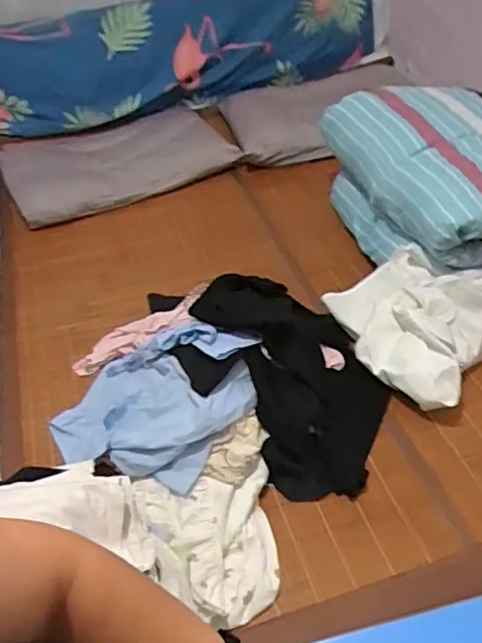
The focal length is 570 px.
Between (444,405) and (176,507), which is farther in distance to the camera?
(444,405)

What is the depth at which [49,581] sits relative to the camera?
0.33 meters

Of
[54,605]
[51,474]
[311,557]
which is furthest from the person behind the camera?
[311,557]

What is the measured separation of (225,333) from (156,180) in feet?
3.23

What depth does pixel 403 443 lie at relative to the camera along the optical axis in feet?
3.65

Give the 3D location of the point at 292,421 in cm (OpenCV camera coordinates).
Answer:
(9.6, 18.8, 105.9)

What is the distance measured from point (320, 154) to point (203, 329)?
3.526 ft

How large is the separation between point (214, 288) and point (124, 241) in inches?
26.13

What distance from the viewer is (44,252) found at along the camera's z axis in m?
1.78

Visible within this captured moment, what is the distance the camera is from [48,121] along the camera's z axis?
205.6cm

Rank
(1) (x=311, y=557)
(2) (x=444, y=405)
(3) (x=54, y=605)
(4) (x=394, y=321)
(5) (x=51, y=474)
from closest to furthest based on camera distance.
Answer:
(3) (x=54, y=605) → (5) (x=51, y=474) → (1) (x=311, y=557) → (2) (x=444, y=405) → (4) (x=394, y=321)

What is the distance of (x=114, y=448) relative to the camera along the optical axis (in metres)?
1.06

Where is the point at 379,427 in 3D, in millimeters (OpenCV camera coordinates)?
(279, 214, 1134)

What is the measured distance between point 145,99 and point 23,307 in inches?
37.26

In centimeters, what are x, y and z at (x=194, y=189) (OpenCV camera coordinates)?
(-14.6, -41.6, 185.8)

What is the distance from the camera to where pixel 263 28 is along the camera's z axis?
2226 mm

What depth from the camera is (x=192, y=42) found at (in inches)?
84.55

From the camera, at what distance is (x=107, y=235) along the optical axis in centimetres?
178.1

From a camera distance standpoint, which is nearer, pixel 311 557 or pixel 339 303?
pixel 311 557

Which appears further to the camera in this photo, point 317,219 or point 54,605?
point 317,219

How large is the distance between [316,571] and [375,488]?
0.20 meters

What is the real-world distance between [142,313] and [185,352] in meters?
0.35

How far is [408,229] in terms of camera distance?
1279 mm
